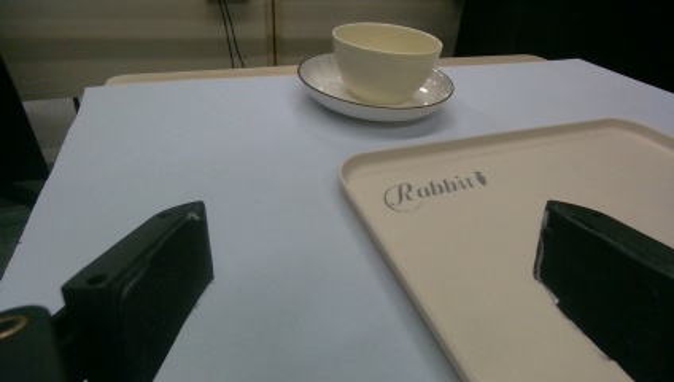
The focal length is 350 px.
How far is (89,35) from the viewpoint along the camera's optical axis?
119.1 cm

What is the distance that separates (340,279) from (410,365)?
0.059 meters

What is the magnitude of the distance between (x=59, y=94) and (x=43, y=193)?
1.350m

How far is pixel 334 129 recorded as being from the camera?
34.9 cm

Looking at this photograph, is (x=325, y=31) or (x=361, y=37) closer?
(x=361, y=37)

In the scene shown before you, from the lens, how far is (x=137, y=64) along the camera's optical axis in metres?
1.299

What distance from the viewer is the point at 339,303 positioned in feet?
0.627

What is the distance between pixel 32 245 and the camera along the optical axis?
0.205 m

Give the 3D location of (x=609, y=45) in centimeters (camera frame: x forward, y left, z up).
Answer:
(95.8, -77.0, 40.7)

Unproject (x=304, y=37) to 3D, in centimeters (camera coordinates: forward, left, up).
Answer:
(151.3, 13.6, 67.4)

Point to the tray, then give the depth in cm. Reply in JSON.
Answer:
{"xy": [511, 263], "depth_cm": 22.1}

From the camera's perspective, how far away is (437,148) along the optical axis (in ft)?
1.038

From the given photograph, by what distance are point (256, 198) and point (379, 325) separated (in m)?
0.128

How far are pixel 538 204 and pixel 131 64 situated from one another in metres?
1.465

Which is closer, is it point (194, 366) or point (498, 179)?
point (194, 366)

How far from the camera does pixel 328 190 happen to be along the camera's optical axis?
0.271m

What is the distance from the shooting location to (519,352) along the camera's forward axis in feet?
0.571

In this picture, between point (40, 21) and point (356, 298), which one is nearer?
point (356, 298)
